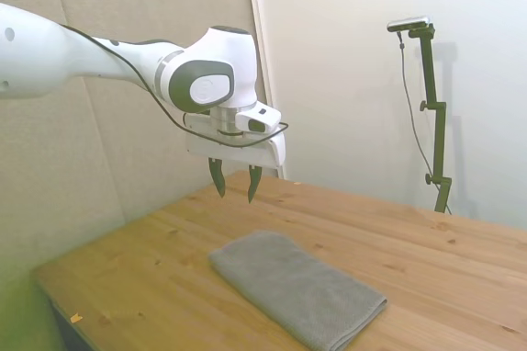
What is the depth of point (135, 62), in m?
0.601
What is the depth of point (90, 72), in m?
0.548
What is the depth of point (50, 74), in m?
0.418
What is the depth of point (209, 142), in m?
0.707
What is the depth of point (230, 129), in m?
0.654
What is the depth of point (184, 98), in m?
0.551
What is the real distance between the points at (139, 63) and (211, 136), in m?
0.186
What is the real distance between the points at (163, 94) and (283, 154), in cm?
24.4
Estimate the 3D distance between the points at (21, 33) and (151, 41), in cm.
25.3
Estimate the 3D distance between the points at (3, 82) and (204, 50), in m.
0.261
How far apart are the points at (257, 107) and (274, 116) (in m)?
0.036
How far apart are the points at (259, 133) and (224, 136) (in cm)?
7.9
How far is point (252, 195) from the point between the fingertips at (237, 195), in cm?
4.2
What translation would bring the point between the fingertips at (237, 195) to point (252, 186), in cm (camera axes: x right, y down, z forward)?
3.7, -2.5, -3.4
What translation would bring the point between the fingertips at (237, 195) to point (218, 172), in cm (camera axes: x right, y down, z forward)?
-3.5, -5.2, -2.7
